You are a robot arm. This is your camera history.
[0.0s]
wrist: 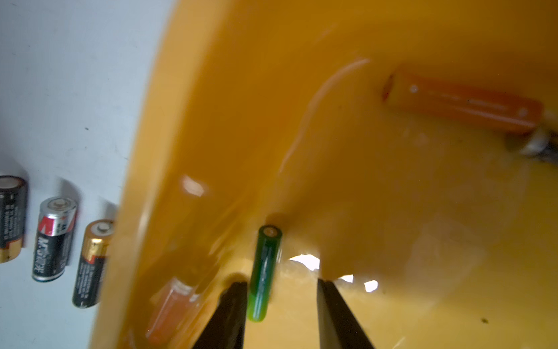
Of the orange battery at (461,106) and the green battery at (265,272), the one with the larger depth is the green battery.
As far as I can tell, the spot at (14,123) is 10.7 centimetres from the camera.
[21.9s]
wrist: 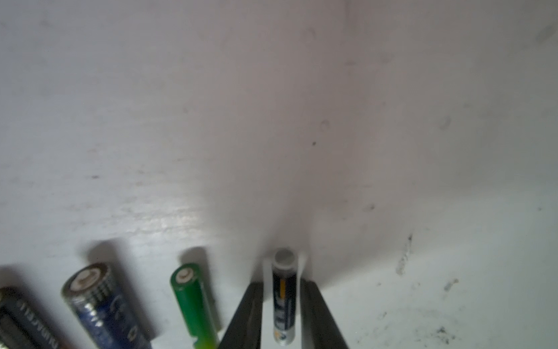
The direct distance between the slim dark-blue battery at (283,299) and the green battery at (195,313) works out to 3.3 centimetres.
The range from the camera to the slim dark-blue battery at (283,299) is 8.6 centimetres.
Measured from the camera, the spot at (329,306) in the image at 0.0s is 7.9 centimetres away.
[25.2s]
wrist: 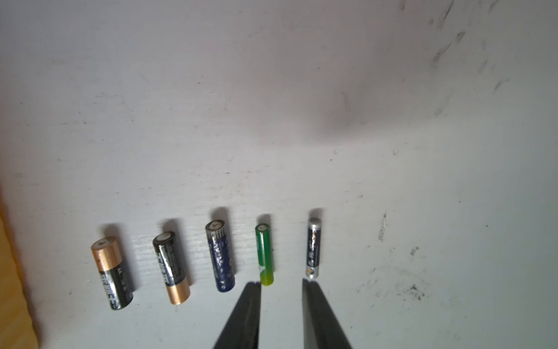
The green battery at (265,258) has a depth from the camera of 15.9 centimetres.
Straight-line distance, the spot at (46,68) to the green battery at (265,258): 16.7 centimetres.
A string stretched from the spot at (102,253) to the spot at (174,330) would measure 8.5 centimetres.
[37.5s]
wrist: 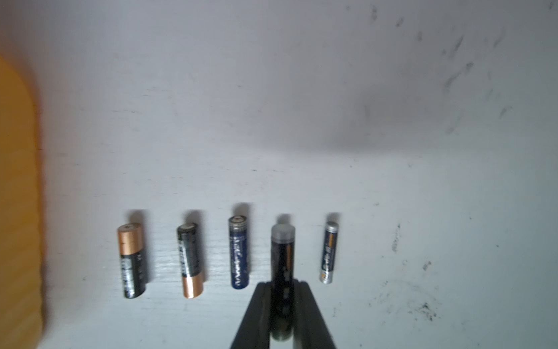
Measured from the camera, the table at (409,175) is 16.2 centimetres away.
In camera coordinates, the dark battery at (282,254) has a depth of 8.7 centimetres.
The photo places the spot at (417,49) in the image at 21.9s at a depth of 6.1 centimetres.
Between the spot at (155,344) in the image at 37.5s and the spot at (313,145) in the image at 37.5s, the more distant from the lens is the spot at (155,344) in the image at 37.5s.
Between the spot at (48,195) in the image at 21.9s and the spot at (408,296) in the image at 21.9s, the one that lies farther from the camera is the spot at (408,296) in the image at 21.9s.
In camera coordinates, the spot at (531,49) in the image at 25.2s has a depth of 13.3 centimetres.
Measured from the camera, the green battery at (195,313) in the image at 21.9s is 8.4 centimetres away.
